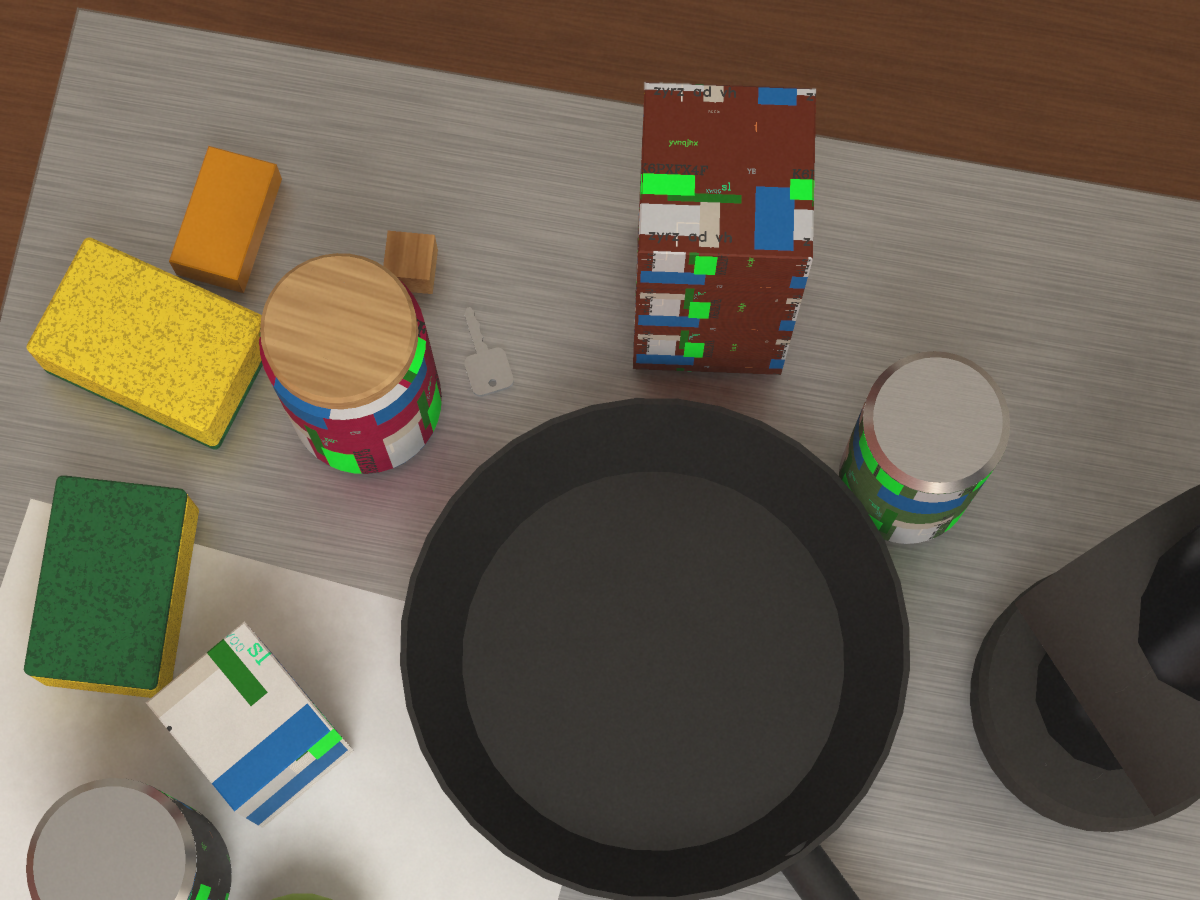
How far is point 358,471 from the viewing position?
1.173m

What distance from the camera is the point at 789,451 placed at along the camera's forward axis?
114.4cm

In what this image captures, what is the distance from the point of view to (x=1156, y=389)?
119.4 cm

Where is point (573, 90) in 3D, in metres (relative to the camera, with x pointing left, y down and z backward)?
(0.024, -0.325, -2.149)

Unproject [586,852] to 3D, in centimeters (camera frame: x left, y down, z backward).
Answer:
(0.6, 19.0, -112.3)

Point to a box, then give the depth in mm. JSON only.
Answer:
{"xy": [225, 219], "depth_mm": 1191}

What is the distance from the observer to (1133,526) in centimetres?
95.8

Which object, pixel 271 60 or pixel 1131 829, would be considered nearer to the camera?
pixel 1131 829

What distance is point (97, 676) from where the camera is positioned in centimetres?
111.9

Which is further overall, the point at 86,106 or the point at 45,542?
the point at 86,106

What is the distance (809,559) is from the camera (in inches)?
46.02

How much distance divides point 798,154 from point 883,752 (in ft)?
0.930

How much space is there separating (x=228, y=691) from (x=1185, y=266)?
52.6cm

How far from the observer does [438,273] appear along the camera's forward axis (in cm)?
120.9

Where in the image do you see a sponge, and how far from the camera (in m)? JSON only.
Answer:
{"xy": [150, 343], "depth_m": 1.158}

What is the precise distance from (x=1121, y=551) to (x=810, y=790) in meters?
0.240

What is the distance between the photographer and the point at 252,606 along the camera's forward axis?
3.831 ft

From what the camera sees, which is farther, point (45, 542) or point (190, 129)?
point (190, 129)

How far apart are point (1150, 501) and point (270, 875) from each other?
18.42 inches
